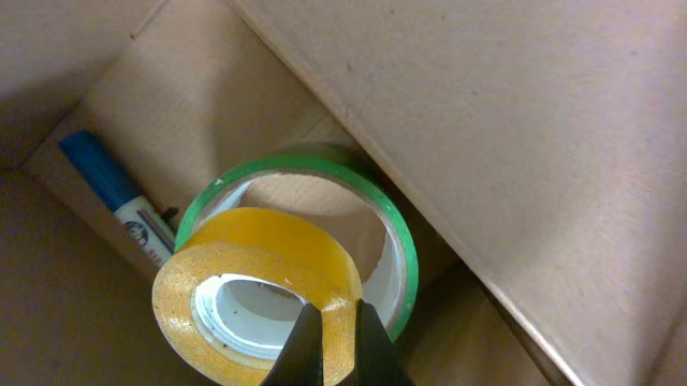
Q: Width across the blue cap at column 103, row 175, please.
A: 1.5 centimetres
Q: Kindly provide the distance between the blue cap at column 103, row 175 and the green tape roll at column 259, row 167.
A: 9.2 centimetres
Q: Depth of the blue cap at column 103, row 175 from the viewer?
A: 16.0 centimetres
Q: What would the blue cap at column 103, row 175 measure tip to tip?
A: 3.8 centimetres
